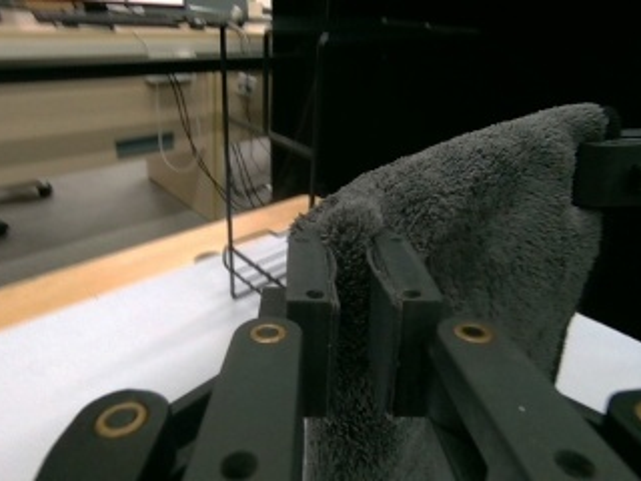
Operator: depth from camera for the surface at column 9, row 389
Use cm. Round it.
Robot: 32 cm or so.
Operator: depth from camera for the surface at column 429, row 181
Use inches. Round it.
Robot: About 5 in from the camera.
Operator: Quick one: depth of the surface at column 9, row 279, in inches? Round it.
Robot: About 54 in from the camera.
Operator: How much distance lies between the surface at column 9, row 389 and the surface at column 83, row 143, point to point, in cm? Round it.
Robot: My estimate is 122 cm.
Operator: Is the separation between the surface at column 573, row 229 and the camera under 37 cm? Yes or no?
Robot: yes
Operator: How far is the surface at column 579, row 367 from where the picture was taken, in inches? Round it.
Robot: I'd say 16 in.
